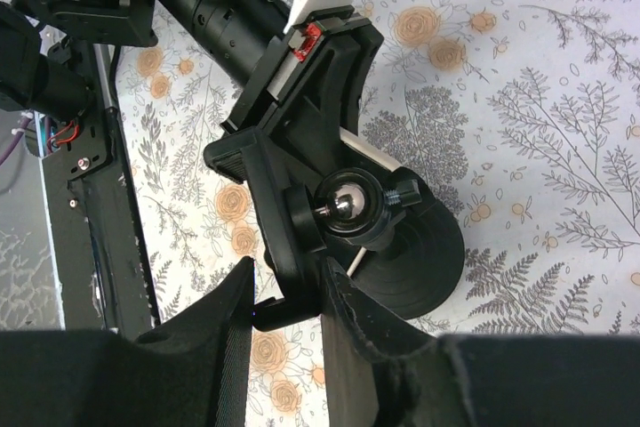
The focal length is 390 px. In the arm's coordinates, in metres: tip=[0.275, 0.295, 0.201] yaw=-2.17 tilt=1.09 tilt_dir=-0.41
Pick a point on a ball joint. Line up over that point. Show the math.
Ball joint: at (343, 206)
Spot straight below the gripper: (288, 265)
Error right in the picture: about 0.021 m
Error up in the picture: about 0.023 m
Picture right, in the arm's axes = (cos(yaw), sin(yaw)) = (cos(-2.17), sin(-2.17)) = (-0.564, -0.826)
Picture up, in the arm's axes = (-sin(yaw), cos(yaw)) = (0.826, -0.564)
Move = error right * picture right + error up * picture up = 0.021 * (-0.564, -0.826) + 0.023 * (0.826, -0.564) = (0.007, -0.030) m
Goal = tip + move = (0.275, 0.295) + (0.007, -0.030) = (0.282, 0.265) m
Distance to move = sqrt(0.007^2 + (-0.030)^2) = 0.031 m
Lined up before moving (within 0.02 m)? 0.031 >= 0.02, so no
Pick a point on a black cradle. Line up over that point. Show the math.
Black cradle: at (288, 222)
Spot straight below the gripper: (288, 265)
Error right in the picture: about 0.005 m
Error up in the picture: about 0.014 m
Picture right, in the arm's axes = (cos(yaw), sin(yaw)) = (cos(-2.17), sin(-2.17)) = (-0.564, -0.826)
Picture up, in the arm's axes = (-sin(yaw), cos(yaw)) = (0.826, -0.564)
Move = error right * picture right + error up * picture up = 0.005 * (-0.564, -0.826) + 0.014 * (0.826, -0.564) = (0.009, -0.012) m
Goal = tip + move = (0.275, 0.295) + (0.009, -0.012) = (0.284, 0.283) m
Distance to move = sqrt(0.009^2 + (-0.012)^2) = 0.015 m
Lined up before moving (within 0.02 m)? 0.015 < 0.02, so yes
